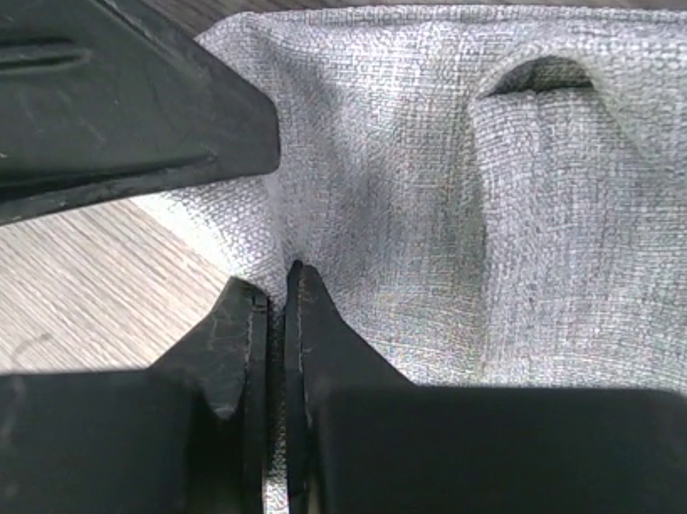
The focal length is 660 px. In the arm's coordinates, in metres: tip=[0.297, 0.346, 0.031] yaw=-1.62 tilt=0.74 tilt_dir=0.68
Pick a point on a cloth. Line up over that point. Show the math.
Cloth: pixel (529, 195)
Where the gripper would land: (312, 256)
Error right in the picture: about 0.050 m
Error up in the picture: about 0.027 m
Picture right, in the arm's axes = (cos(yaw), sin(yaw)) = (cos(-1.62), sin(-1.62)) = (-0.049, -0.999)
Picture up, in the arm's axes = (-sin(yaw), cos(yaw)) = (0.999, -0.049)
Move = error right * picture right + error up * picture up = 0.050 * (-0.049, -0.999) + 0.027 * (0.999, -0.049) = (0.025, -0.051) m
Goal = tip + move = (0.297, 0.346) + (0.025, -0.051) = (0.322, 0.295) m
Distance to move = sqrt(0.025^2 + (-0.051)^2) = 0.057 m
Lined up already (within 0.02 m)? 0.057 >= 0.02, so no
